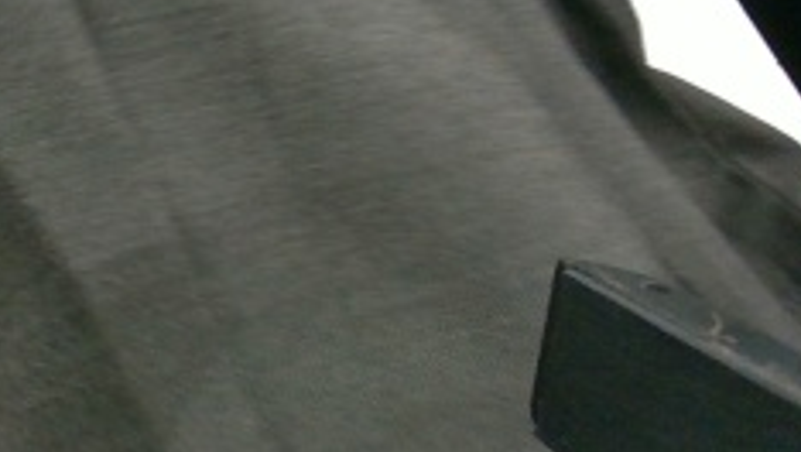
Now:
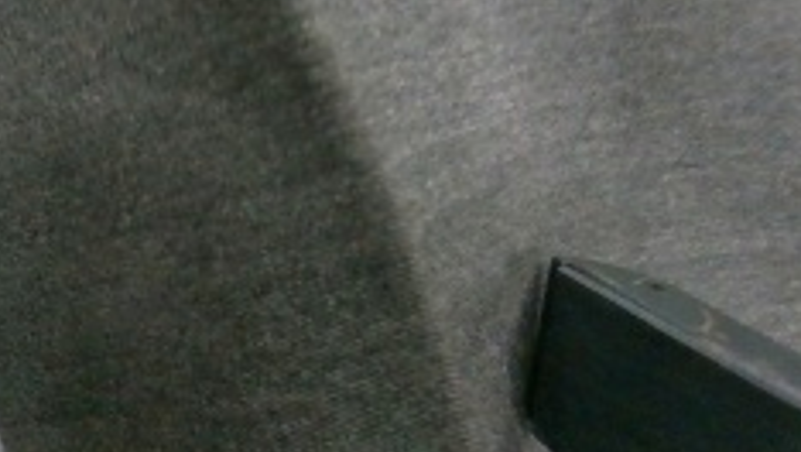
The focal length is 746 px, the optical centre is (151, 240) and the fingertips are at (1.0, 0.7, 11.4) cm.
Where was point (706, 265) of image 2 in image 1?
[391, 311]
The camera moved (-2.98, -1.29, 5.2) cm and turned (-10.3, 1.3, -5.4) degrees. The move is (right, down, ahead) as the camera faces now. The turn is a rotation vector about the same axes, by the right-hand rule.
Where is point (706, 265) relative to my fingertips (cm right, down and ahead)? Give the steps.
Match in image 1: (391, 311)
Lens distortion: small
Without the rotation = (391, 311) rotated by (10.3, -1.3, 5.4) degrees = (370, 198)
Parallax in x = 370 - 706 = -336 px
Pixels from centre = 370 - 151 = 219 px
Depth = (focal length · move right - pixels from centre · move ahead) / parallax = (746 · (-2.98) - 219 · 5.2) / (-336) = (-2223.08 - 1138.8) / (-336) = -3361.88 / (-336) = 10.0 cm
Right of the camera = (x - centre x) · depth / focal length = (706 - 151) · 10.0 / 746 = 7.4 cm
Down from the camera = (y - centre y) · depth / focal length = (265 - 240) · 10.0 / 746 = 0.3 cm
From the fingertips = (right, down, depth) - fingertips = (7.4, 0.3, 10.0) - (1.0, 0.7, 11.4) = (6.4, -0.4, -1.4) cm
Is that point where the fingertips would close? no
